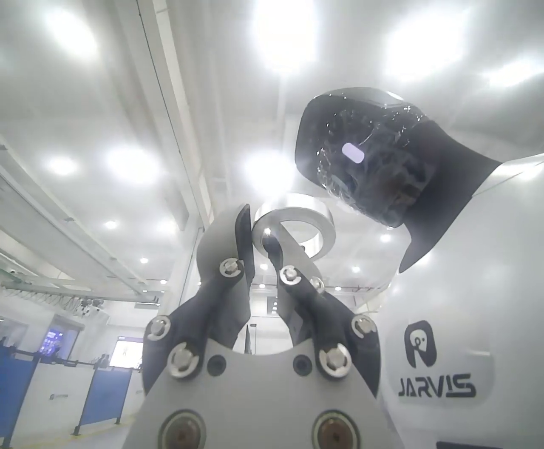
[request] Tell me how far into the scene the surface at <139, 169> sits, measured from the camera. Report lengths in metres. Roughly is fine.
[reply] 4.42 m.
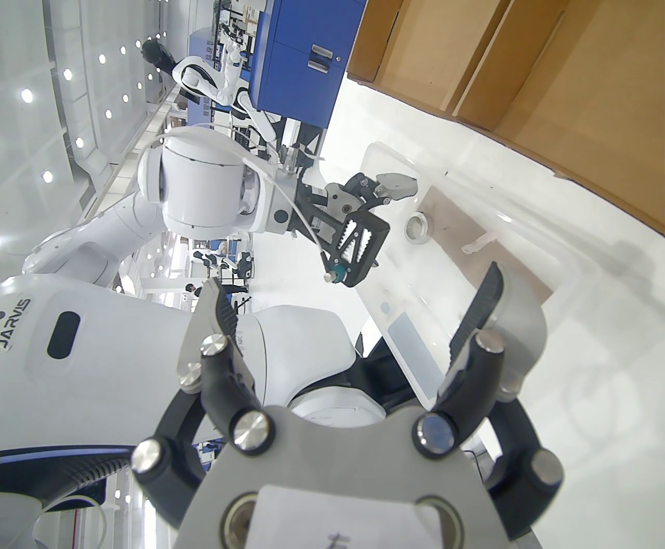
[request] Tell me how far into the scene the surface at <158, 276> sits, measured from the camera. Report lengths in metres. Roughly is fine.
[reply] 4.24 m.
